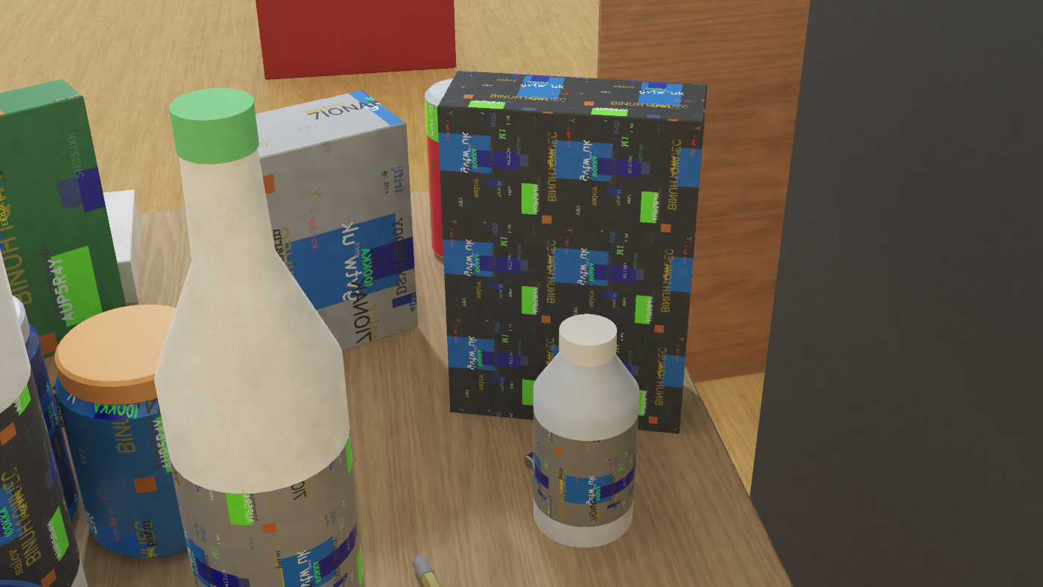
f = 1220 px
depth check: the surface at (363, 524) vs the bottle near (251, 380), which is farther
surface at (363, 524)
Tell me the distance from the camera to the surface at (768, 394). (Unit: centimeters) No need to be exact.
122
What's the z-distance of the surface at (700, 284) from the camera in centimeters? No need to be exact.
224
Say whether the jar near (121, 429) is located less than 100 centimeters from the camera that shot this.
Yep
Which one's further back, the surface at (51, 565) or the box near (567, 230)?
box near (567, 230)
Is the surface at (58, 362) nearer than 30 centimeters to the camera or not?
Nope
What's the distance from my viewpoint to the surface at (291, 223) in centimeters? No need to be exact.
77
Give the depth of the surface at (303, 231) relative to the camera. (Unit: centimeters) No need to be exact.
78
